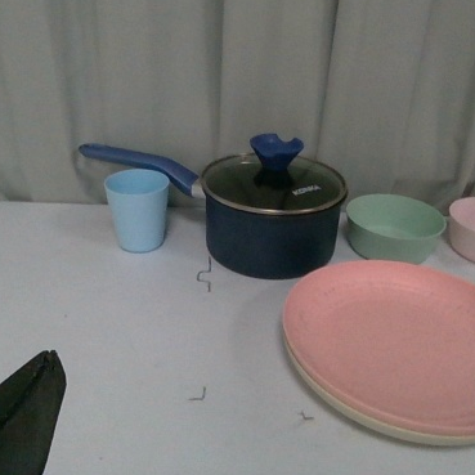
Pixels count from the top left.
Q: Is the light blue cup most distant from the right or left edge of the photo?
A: Right.
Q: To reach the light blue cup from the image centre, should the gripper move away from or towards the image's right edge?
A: Away from.
